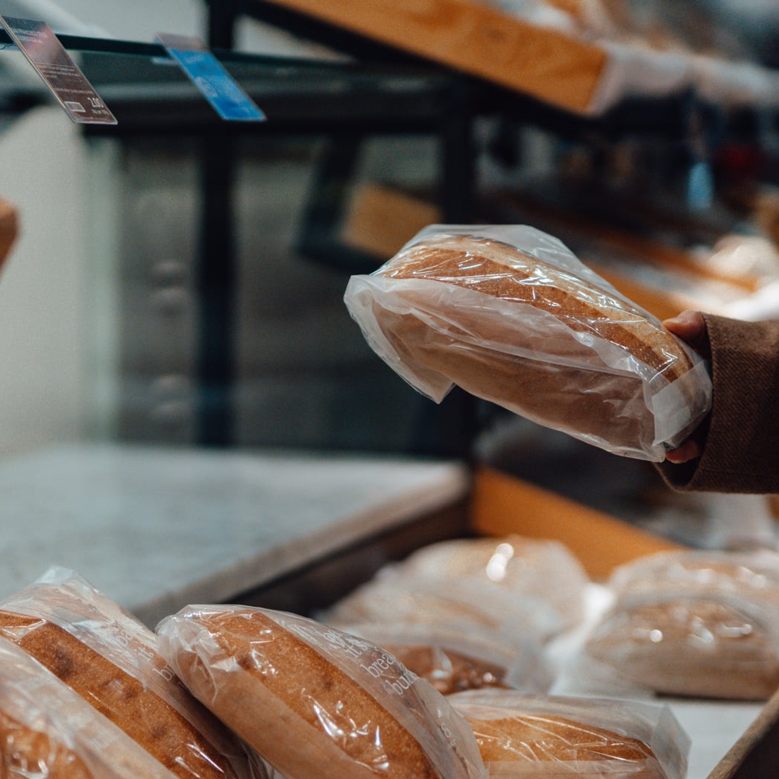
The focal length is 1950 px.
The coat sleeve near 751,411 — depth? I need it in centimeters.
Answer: approx. 147.2 centimeters
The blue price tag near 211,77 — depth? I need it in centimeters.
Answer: approx. 156.1 centimeters
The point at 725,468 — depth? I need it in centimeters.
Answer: approx. 148.9 centimeters
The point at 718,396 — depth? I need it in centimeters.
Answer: approx. 146.5 centimeters
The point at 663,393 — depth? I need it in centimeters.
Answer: approx. 140.4 centimeters
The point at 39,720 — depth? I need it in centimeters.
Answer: approx. 121.2 centimeters
